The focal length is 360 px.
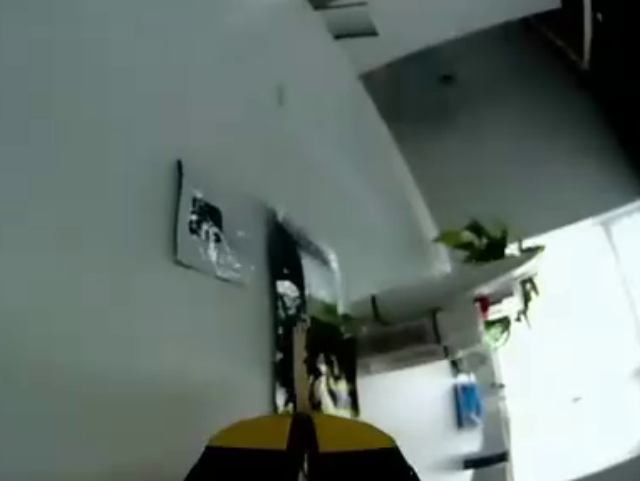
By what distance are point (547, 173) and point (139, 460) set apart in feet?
9.586

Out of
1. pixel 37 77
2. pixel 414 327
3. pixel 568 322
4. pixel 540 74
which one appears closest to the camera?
pixel 37 77

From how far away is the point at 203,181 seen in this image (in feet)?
0.643

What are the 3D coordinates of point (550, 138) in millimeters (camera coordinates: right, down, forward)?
(1876, -840, 2366)

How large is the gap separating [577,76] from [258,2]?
339.6 cm

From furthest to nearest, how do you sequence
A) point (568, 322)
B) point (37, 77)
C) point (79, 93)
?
point (568, 322) → point (79, 93) → point (37, 77)

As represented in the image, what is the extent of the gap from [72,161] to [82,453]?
114 millimetres

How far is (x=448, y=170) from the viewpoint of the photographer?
8.837 ft

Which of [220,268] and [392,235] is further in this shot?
[392,235]

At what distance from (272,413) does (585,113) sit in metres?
3.332

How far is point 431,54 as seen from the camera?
3148 mm

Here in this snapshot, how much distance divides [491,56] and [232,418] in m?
3.717

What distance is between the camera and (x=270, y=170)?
278mm

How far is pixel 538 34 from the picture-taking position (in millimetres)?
2701

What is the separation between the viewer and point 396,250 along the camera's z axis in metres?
0.622

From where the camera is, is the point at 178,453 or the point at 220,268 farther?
the point at 220,268

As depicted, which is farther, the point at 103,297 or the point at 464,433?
the point at 464,433

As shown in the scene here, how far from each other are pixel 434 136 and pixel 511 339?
1.739 meters

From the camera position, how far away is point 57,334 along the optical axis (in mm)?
95

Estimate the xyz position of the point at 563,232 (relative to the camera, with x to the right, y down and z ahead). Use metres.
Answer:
(1.755, -0.076, 2.122)

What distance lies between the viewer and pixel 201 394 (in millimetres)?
146

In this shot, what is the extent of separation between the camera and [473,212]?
98.24 inches

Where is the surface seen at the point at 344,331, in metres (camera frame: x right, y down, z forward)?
(0.020, 0.075, 0.288)
